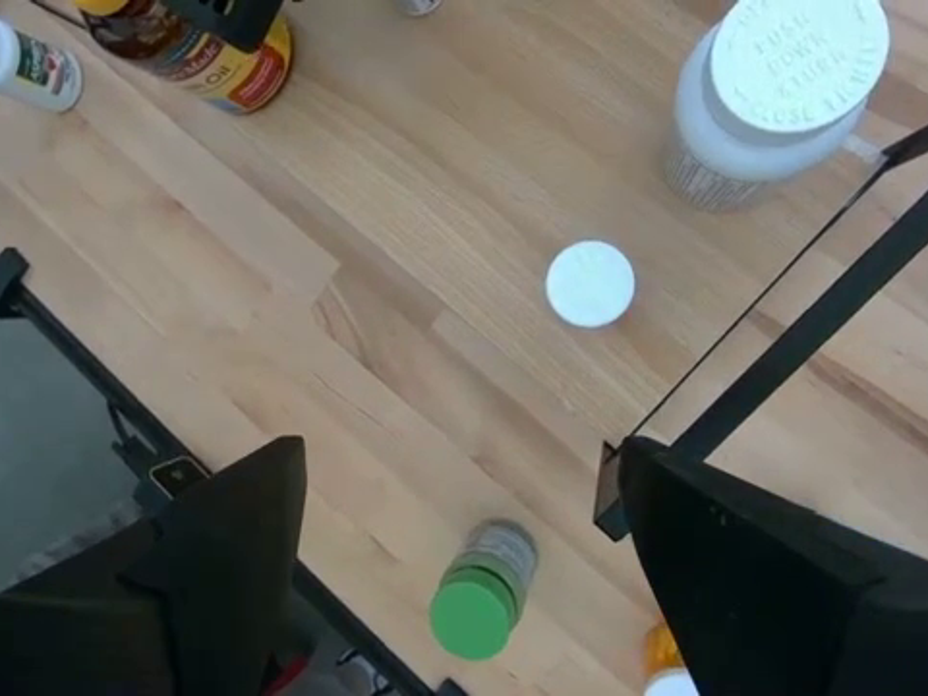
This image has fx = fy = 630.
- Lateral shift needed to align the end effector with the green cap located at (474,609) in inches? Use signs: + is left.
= -0.9
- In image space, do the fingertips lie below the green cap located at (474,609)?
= no
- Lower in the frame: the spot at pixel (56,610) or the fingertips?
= the spot at pixel (56,610)
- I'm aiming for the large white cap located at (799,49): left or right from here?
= right
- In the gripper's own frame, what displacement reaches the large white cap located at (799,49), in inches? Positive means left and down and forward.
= -4.5, -3.1, 5.0
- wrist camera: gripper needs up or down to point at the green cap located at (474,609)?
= down
